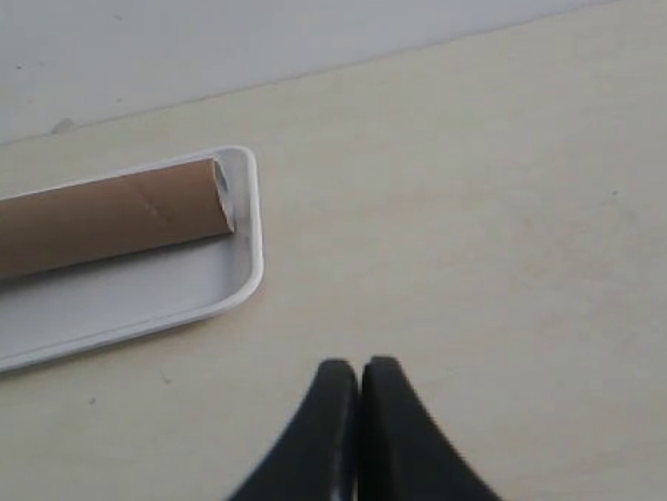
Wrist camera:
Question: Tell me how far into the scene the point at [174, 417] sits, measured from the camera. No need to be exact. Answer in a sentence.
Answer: The distance from the camera to the point at [174, 417] is 38 cm.

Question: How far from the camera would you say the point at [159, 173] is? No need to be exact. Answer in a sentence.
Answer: The image puts the point at [159, 173] at a depth of 46 cm.

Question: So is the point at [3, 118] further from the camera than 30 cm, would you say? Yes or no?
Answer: yes

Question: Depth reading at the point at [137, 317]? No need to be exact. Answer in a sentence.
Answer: The point at [137, 317] is at a depth of 45 cm.

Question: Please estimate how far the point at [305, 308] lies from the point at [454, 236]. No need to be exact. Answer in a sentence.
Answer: The distance from the point at [305, 308] to the point at [454, 236] is 10 cm.

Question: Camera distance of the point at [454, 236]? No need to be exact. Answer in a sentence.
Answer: The depth of the point at [454, 236] is 45 cm.

